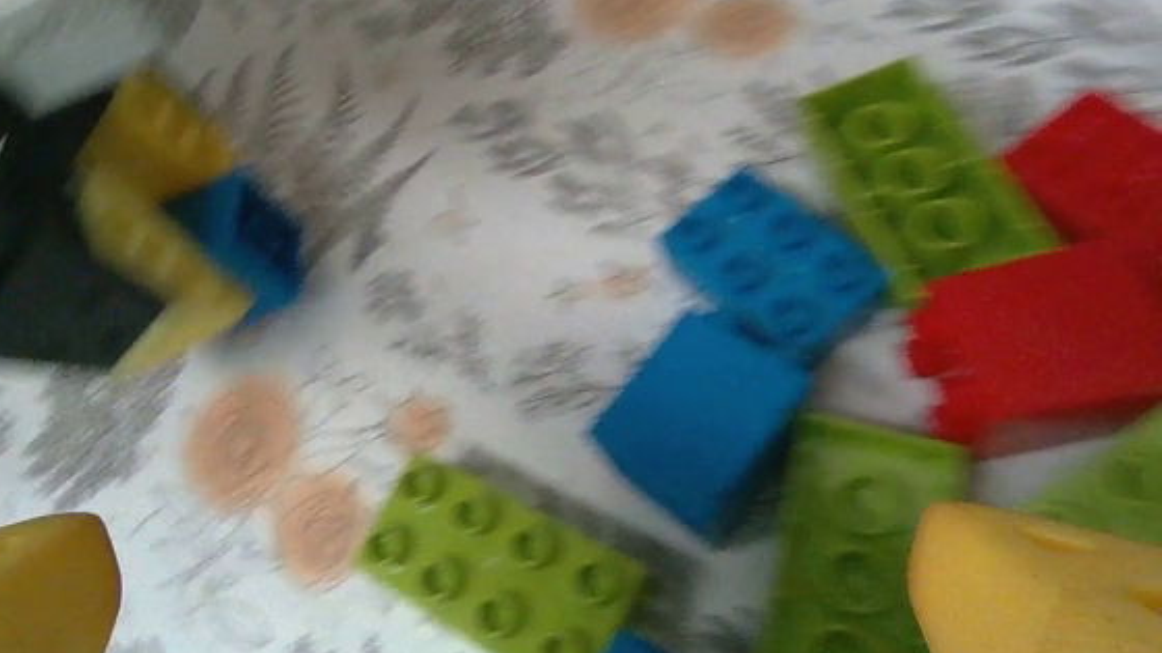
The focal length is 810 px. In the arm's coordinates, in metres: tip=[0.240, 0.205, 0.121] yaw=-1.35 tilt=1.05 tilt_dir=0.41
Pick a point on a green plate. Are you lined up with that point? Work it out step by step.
Green plate: at (511, 575)
Where the gripper would land, going straight down: (637, 638)
Error right in the picture ≈ -0.028 m
Error up in the picture ≈ 0.016 m
Picture right, in the arm's axes = (cos(yaw), sin(yaw)) = (cos(-1.35), sin(-1.35)) = (0.219, -0.976)
Picture up, in the arm's axes = (-sin(yaw), cos(yaw)) = (0.976, 0.219)
Move = error right · picture right + error up · picture up = -0.028 · (0.219, -0.976) + 0.016 · (0.976, 0.219) = (0.009, 0.031) m
New position = tip + move = (0.240, 0.205) + (0.009, 0.031) = (0.249, 0.236) m
Length of the move = √(0.009² + 0.031²) = 0.032 m
Lined up (within 0.02 m)? 0.032 ≥ 0.02, so no
